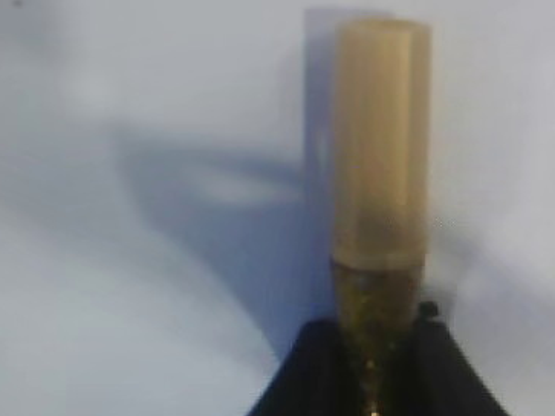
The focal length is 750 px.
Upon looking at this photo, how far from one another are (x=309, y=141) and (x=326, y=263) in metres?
0.019

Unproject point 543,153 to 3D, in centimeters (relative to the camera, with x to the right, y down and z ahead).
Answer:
(3.9, -0.8, 10.6)

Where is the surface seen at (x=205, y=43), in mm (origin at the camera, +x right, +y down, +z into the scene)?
(-10, -22, 103)

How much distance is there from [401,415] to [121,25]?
68 millimetres

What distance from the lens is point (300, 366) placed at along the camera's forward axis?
0.337 feet

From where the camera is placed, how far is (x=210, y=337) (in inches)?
4.70

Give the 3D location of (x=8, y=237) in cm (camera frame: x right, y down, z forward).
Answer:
(-3.9, 0.4, 11.5)

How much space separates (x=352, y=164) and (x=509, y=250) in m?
0.029

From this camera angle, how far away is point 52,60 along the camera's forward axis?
10.5cm

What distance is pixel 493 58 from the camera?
101 mm

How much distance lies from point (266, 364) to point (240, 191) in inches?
1.14

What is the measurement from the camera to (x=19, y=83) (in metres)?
0.106

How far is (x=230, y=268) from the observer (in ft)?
0.377

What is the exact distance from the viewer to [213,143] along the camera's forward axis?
0.354 ft

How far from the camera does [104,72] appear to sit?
0.345ft

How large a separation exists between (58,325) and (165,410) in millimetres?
22

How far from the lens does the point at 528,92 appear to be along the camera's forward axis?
103mm

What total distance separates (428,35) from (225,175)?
35 mm
